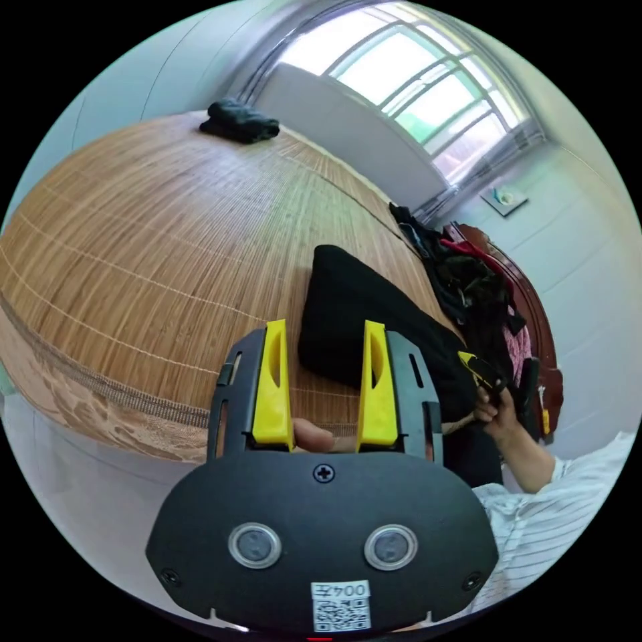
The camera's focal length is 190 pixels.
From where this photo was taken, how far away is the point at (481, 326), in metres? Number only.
0.734
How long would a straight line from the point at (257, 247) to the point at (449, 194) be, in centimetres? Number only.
278.8
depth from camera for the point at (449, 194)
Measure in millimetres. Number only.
1765
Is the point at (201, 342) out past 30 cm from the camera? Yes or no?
no
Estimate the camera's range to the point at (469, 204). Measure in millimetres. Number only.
1734
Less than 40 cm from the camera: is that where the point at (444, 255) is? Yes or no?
no
